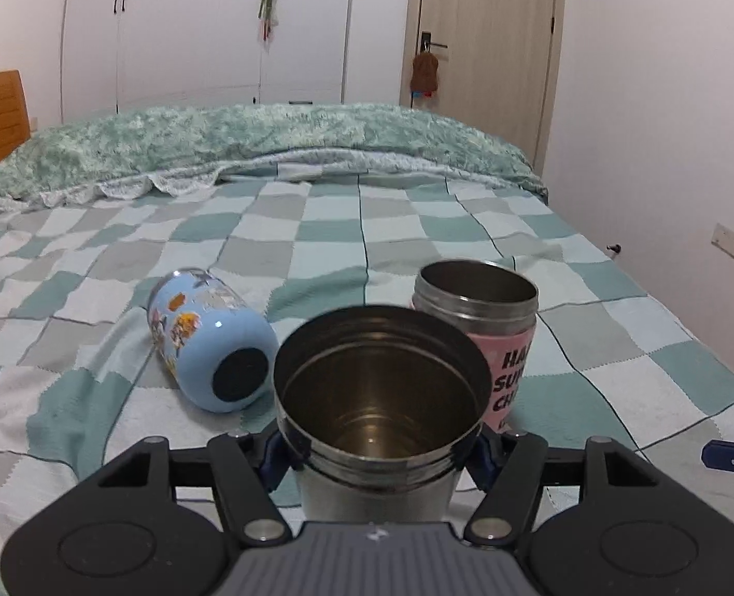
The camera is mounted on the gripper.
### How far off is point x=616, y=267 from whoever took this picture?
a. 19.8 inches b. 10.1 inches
a. 19.8 inches

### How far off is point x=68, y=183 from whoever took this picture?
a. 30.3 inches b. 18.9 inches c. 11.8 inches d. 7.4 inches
a. 30.3 inches

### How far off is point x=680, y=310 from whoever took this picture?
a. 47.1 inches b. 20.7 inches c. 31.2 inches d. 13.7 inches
a. 47.1 inches

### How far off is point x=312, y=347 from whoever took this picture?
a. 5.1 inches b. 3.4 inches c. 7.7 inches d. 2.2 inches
a. 5.1 inches

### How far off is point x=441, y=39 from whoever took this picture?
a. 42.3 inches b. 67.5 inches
b. 67.5 inches

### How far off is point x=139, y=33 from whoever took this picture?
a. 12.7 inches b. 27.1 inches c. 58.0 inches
c. 58.0 inches

